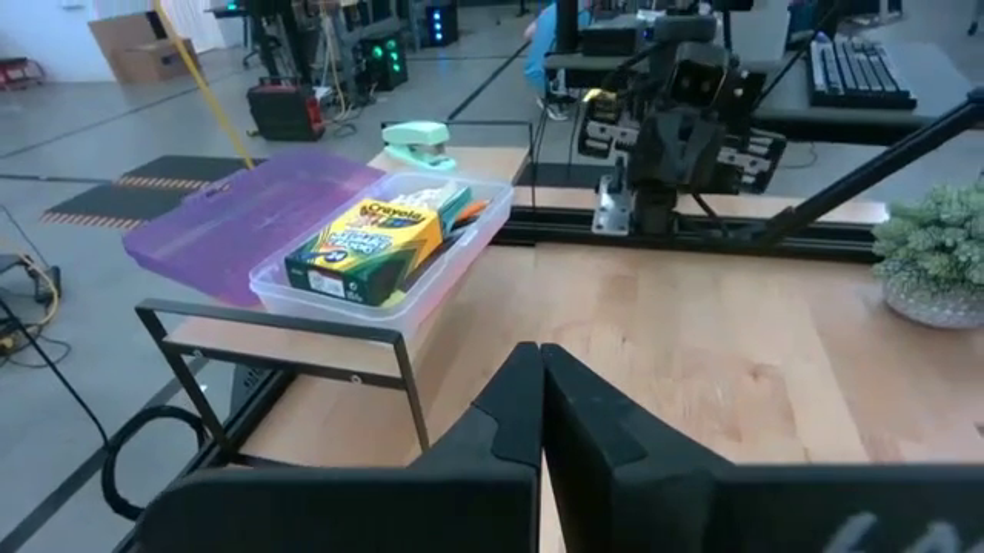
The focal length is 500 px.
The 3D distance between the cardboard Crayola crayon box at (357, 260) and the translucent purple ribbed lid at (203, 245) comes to 18 cm.
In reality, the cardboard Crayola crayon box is 11 cm wide.
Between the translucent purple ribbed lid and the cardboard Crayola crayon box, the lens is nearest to the cardboard Crayola crayon box.
